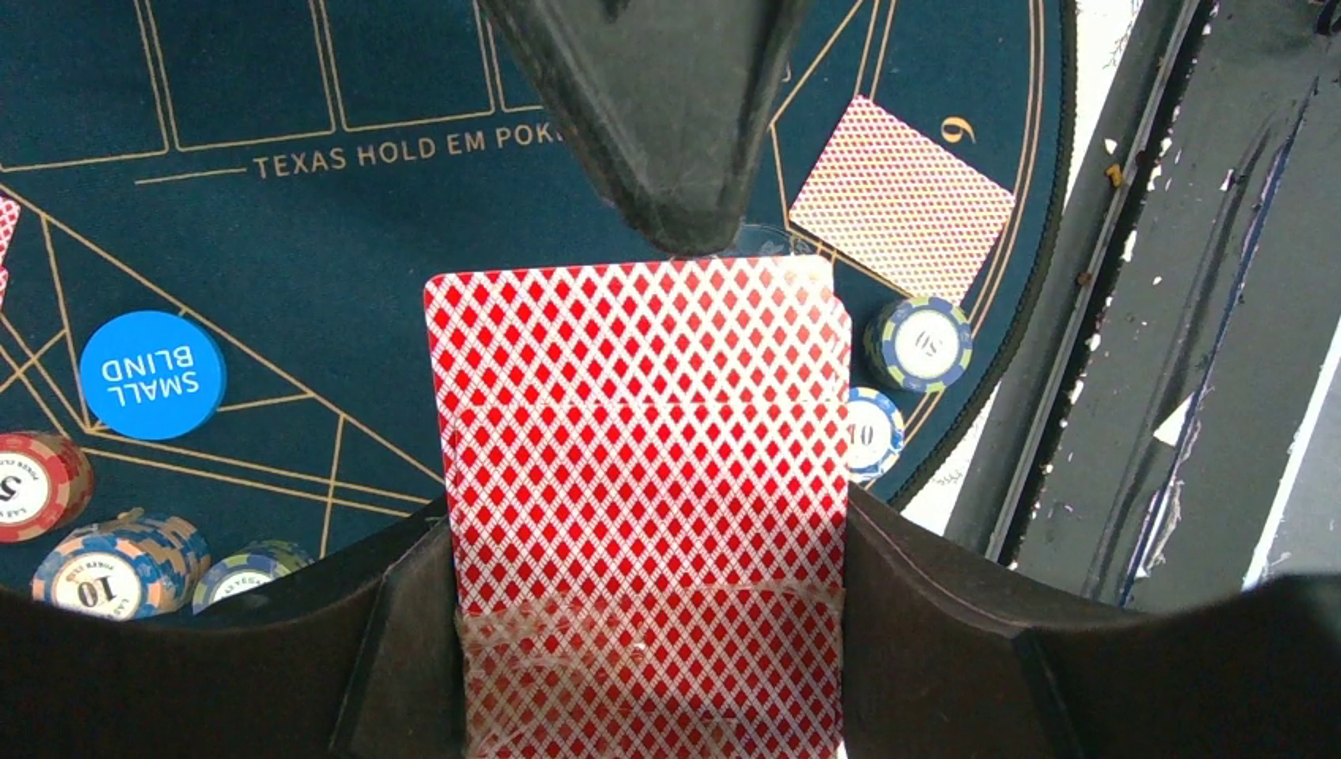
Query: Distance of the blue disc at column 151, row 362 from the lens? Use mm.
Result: about 259 mm
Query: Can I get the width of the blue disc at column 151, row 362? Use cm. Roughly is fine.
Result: about 5 cm
